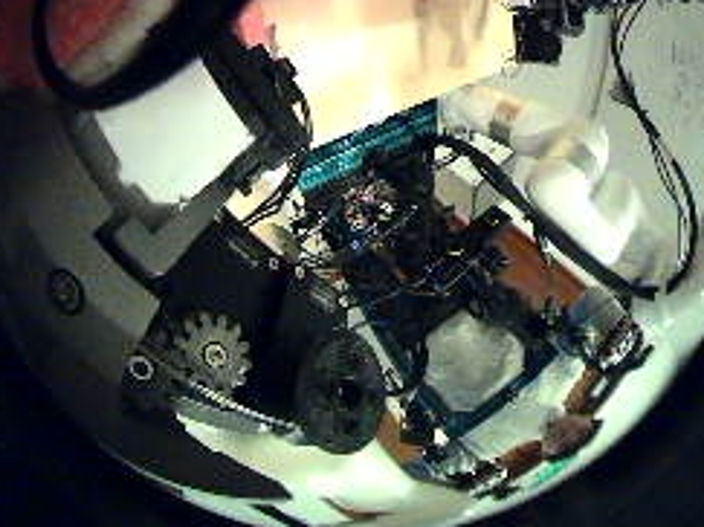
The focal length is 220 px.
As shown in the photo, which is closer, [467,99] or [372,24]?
[372,24]

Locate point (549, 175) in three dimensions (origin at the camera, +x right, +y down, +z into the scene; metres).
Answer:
(0.255, -0.075, 0.210)

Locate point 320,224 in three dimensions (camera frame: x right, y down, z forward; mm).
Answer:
(-68, -80, 476)

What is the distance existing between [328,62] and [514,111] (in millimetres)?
313

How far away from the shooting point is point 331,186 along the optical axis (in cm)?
40.9

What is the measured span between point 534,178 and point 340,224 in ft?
1.602

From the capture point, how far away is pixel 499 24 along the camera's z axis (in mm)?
185

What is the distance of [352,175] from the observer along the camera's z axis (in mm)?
405

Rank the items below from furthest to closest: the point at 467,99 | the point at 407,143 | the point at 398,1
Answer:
the point at 407,143 → the point at 467,99 → the point at 398,1

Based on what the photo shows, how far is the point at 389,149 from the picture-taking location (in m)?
0.391

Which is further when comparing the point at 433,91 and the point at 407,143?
the point at 407,143

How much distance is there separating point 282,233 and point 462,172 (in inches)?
44.58

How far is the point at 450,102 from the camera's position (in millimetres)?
323

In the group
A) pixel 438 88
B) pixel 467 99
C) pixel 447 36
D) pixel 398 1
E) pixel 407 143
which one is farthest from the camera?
pixel 407 143

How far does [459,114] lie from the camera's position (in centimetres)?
32.7

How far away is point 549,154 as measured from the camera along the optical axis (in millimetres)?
232

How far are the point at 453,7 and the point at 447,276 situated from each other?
39.0 centimetres

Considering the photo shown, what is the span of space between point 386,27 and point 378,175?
261 millimetres

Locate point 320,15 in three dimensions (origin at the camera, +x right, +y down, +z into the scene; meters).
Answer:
(-0.040, -0.249, 0.125)

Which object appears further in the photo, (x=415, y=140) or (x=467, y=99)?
(x=415, y=140)

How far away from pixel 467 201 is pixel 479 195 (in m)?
0.078

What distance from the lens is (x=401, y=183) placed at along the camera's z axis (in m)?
0.360

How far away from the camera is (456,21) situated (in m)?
0.167
